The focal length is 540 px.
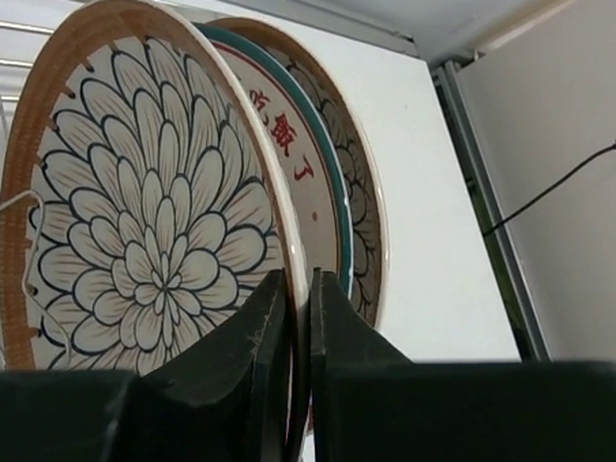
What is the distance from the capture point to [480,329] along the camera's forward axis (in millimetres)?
612

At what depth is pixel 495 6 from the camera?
2.560ft

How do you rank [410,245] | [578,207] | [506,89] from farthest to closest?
[506,89] → [578,207] → [410,245]

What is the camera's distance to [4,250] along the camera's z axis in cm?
23.4

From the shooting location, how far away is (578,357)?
2.650 ft

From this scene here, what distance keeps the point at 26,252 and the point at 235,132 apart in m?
0.126

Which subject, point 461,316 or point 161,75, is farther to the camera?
point 461,316

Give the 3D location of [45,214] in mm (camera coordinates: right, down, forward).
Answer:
(-107, -7, 220)

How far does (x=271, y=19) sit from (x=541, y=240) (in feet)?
1.818

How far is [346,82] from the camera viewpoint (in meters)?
0.579

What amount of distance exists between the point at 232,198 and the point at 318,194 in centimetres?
5.1

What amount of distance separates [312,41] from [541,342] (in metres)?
0.592

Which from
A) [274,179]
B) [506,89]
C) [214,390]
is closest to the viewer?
[214,390]

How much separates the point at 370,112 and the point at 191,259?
450 millimetres

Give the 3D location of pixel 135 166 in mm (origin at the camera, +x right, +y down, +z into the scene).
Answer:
(-60, -23, 188)

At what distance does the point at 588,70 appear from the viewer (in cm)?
76.1

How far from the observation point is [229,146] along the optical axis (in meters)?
0.159

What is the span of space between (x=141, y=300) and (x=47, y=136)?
0.077 metres

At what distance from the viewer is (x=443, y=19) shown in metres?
0.779

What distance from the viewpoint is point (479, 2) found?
75.4 centimetres

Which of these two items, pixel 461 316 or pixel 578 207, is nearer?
pixel 461 316

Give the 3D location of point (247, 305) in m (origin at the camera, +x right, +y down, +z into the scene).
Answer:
(-0.013, 0.016, 0.113)

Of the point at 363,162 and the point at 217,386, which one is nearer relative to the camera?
the point at 217,386
